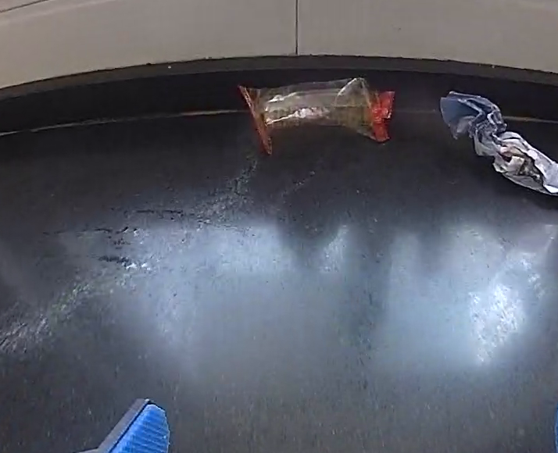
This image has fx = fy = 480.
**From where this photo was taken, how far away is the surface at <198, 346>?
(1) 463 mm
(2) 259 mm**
(2)

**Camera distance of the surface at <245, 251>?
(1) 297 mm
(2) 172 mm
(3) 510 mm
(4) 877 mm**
(1)

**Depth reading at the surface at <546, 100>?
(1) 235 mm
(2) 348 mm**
(2)

